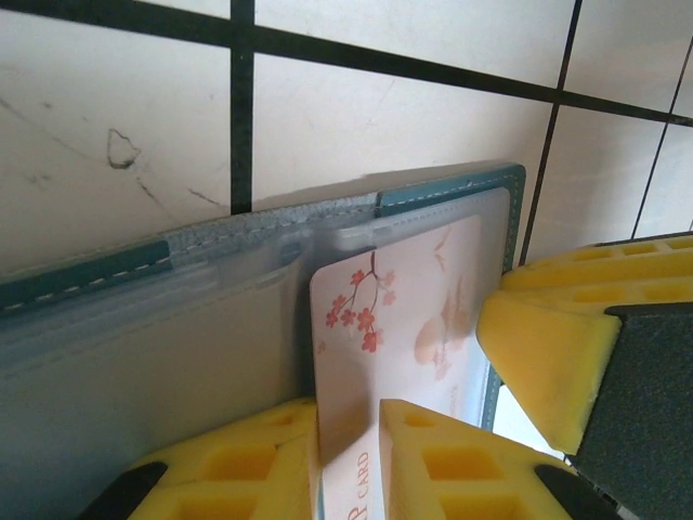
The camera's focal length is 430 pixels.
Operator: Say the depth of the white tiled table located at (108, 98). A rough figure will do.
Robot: 57mm
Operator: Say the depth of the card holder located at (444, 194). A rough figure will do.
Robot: 101mm
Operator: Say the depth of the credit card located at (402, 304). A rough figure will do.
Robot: 97mm
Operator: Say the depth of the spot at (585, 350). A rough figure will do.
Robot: 85mm
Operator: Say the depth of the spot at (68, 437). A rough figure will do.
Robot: 64mm
